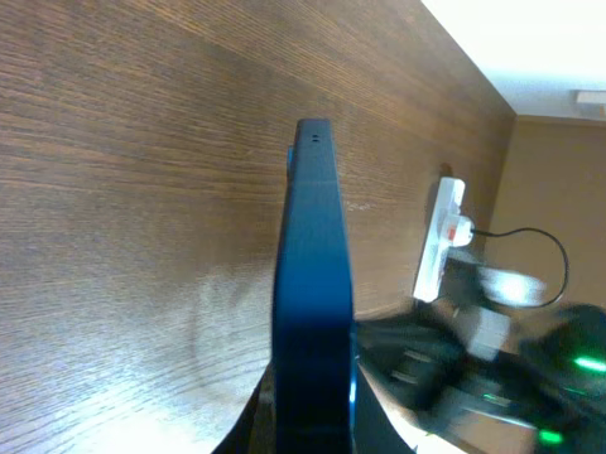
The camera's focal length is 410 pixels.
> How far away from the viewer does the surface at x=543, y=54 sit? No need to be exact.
~0.57m
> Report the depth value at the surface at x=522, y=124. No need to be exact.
~0.96m
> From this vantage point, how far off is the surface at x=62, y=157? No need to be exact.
~0.22m
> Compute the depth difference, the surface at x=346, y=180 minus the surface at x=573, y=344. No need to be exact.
~0.15m
